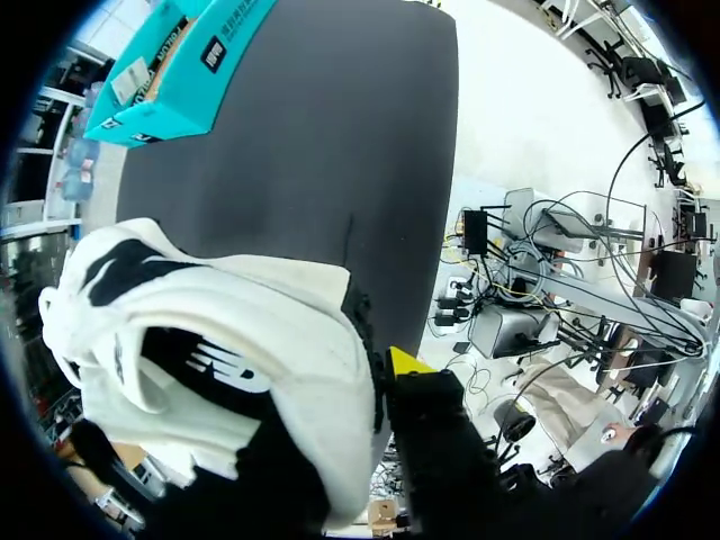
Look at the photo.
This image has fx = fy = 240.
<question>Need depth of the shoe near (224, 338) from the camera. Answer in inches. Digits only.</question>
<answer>2.8</answer>
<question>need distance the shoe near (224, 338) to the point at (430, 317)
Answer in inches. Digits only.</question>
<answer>41.6</answer>
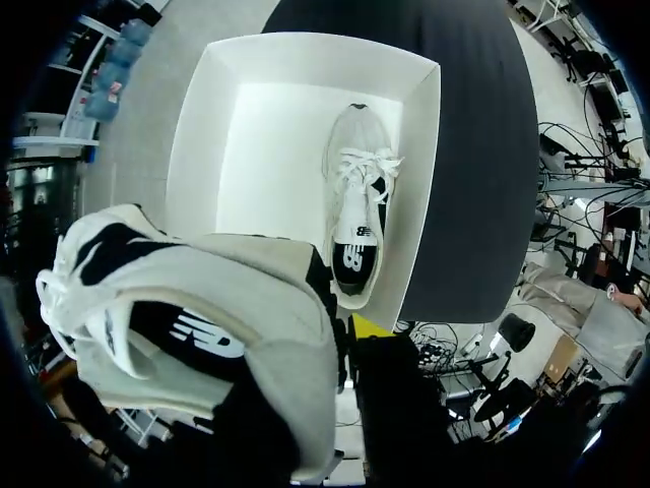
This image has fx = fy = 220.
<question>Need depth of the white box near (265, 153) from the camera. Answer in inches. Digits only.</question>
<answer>12.9</answer>
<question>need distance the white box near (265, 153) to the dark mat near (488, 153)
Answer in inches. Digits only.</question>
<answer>17.0</answer>
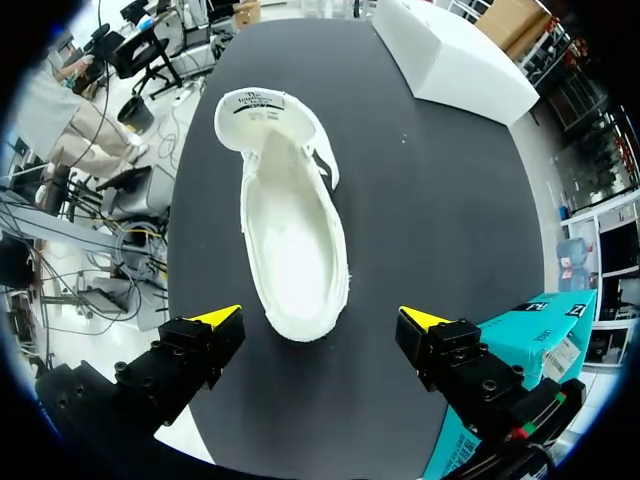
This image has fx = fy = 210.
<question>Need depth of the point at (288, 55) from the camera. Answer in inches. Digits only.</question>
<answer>12.6</answer>
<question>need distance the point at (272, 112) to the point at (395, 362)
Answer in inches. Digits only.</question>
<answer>11.6</answer>
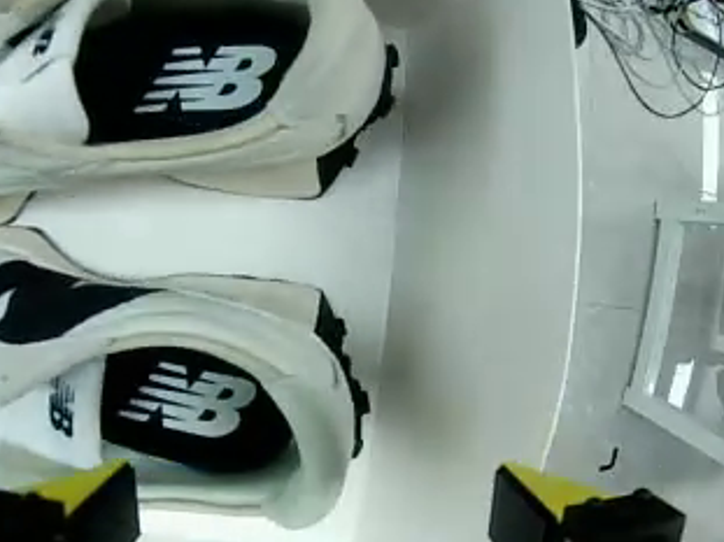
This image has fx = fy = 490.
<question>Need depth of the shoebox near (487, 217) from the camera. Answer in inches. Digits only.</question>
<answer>6.1</answer>
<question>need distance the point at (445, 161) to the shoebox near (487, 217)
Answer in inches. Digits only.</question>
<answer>1.7</answer>
